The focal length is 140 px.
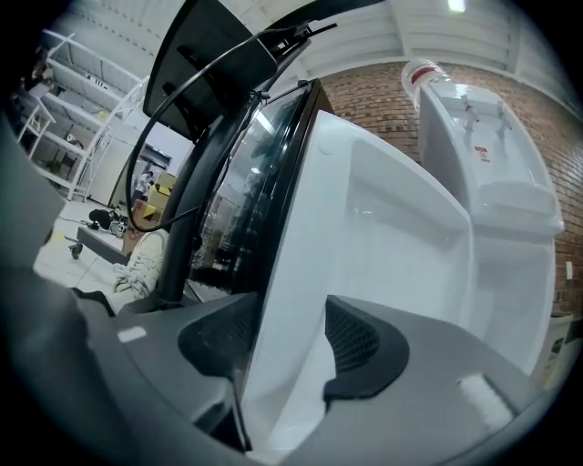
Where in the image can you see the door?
(249, 189)

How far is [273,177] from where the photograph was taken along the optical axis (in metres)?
0.32

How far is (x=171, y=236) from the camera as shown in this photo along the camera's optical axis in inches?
7.93

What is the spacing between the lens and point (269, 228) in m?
0.30

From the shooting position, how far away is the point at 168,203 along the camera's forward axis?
0.32m

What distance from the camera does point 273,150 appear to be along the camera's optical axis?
1.183 ft

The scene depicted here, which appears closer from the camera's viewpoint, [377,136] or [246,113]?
[246,113]

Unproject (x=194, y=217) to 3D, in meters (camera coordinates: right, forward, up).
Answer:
(-0.171, 0.213, 0.021)

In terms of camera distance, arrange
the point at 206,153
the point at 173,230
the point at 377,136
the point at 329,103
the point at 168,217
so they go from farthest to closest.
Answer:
the point at 377,136
the point at 329,103
the point at 168,217
the point at 206,153
the point at 173,230

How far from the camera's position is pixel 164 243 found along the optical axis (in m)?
0.23

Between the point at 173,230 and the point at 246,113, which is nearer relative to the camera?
the point at 173,230

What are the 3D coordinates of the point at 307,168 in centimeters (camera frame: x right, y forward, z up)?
(1.2, 9.6, 4.4)

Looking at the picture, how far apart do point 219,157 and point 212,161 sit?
0.02 m

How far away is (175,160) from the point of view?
3.34 m

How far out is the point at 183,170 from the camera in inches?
13.26

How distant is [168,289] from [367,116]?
1.24m

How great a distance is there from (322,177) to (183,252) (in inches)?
9.99

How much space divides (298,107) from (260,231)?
0.45 metres
